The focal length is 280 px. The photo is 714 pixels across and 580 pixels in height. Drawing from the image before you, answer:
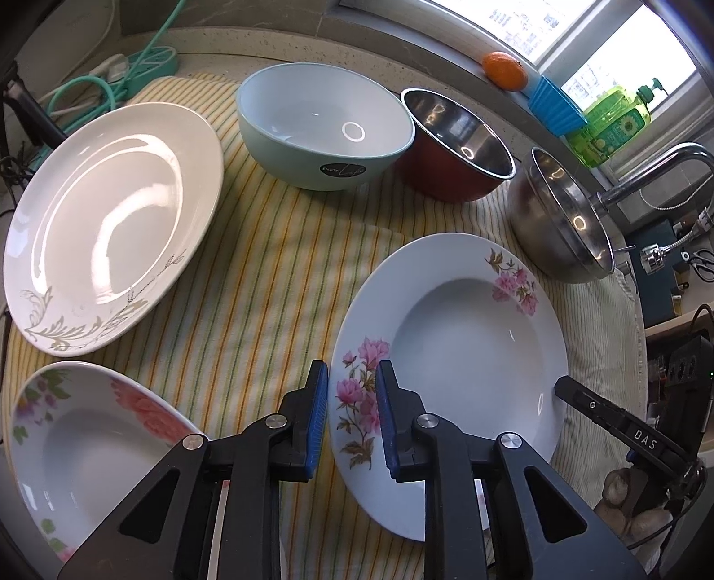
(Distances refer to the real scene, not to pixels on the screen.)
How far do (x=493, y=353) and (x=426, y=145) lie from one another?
0.495 ft

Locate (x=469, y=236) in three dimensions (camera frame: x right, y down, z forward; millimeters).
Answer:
(77, -37, 175)

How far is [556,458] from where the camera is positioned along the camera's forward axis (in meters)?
0.182

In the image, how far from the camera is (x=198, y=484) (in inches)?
1.89

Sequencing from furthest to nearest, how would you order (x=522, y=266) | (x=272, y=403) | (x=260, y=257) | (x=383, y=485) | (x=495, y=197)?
(x=495, y=197), (x=522, y=266), (x=260, y=257), (x=272, y=403), (x=383, y=485)

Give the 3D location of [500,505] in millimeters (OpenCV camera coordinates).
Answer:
(38, 56, 49)

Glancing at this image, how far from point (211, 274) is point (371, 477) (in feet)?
0.449

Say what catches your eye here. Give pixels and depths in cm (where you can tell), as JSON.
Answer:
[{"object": "green soap bottle", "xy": [617, 125]}, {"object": "striped cloth", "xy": [267, 277], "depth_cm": 14.9}, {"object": "light blue bowl", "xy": [325, 129], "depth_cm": 16.6}, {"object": "big rose", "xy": [153, 412], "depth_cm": 8.6}, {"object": "blue cup", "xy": [554, 111], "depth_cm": 28.5}]

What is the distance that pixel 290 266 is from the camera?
15.5 centimetres

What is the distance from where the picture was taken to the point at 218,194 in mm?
123

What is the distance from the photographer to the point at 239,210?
0.156 m

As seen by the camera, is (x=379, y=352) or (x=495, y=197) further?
(x=495, y=197)

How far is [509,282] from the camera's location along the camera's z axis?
18.2cm

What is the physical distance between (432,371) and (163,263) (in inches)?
6.63

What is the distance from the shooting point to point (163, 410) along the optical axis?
85mm

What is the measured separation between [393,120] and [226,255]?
0.138m

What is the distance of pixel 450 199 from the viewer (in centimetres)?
20.4
